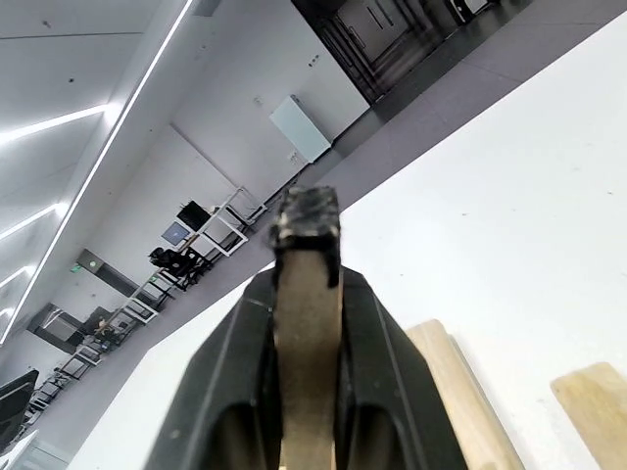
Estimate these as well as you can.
(1) How far back from the lens is the surface at (243, 312)?
Solution: About 0.066 m
(2) How far back from the lens is the surface at (341, 364)?
Solution: About 0.061 m
(3) How far back from the lens is the surface at (230, 322)?
Solution: About 0.064 m
(4) How far back from the lens is the surface at (461, 391)?
Solution: About 0.143 m
(5) How far back from the lens is the surface at (299, 434)?
Solution: About 0.068 m
